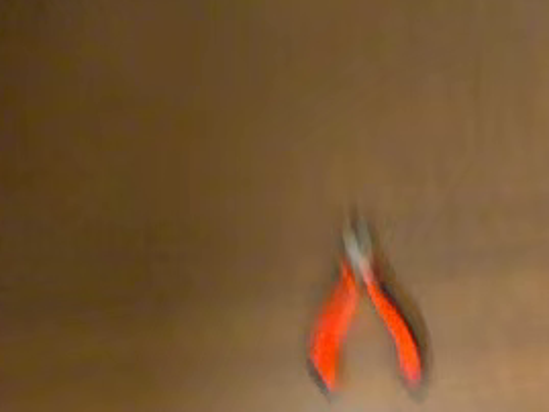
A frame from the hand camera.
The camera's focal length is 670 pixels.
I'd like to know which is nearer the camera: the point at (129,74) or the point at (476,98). the point at (476,98)
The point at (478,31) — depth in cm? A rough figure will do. 38 centimetres
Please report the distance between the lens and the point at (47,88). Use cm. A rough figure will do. 52 centimetres
